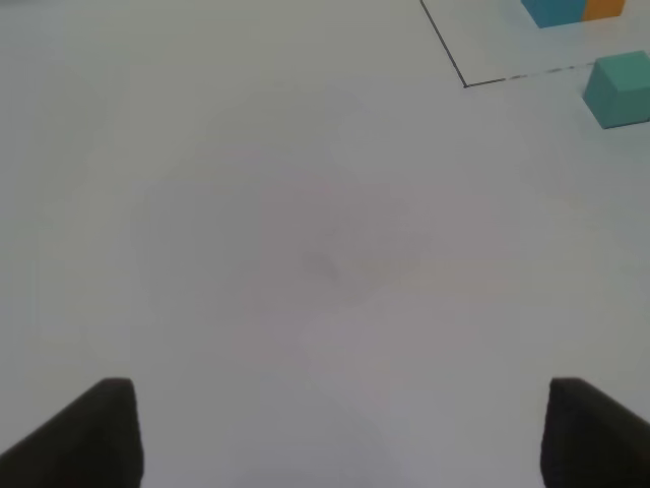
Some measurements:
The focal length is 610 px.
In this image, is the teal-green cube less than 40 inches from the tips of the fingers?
yes
